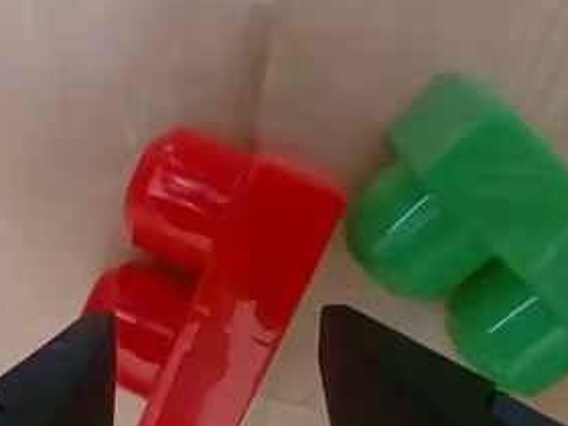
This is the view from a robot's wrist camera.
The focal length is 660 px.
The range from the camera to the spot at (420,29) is 14.6 cm.
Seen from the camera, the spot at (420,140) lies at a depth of 13.2 cm.
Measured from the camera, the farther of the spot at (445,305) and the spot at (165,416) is the spot at (445,305).
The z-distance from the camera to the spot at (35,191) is 14.3 cm.
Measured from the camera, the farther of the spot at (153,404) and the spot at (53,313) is the spot at (53,313).
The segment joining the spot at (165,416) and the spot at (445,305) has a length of 7.2 cm.
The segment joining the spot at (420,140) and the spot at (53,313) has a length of 9.1 cm.
